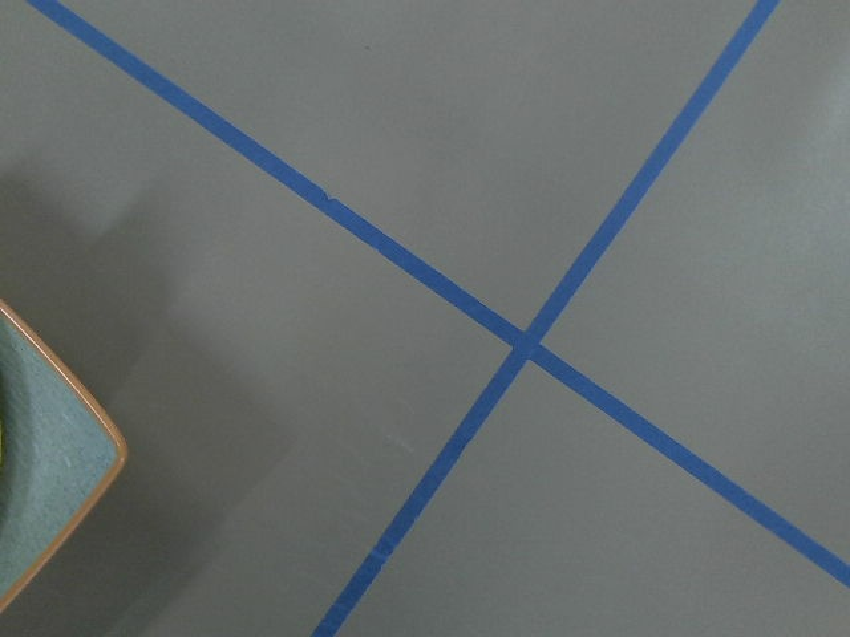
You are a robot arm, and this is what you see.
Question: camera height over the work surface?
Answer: It's 33.4 cm up.

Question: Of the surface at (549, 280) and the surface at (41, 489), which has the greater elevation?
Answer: It's the surface at (41, 489).

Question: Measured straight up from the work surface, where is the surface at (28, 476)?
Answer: It's 4.7 cm up.

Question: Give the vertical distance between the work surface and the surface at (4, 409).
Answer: Its height is 4.3 cm.

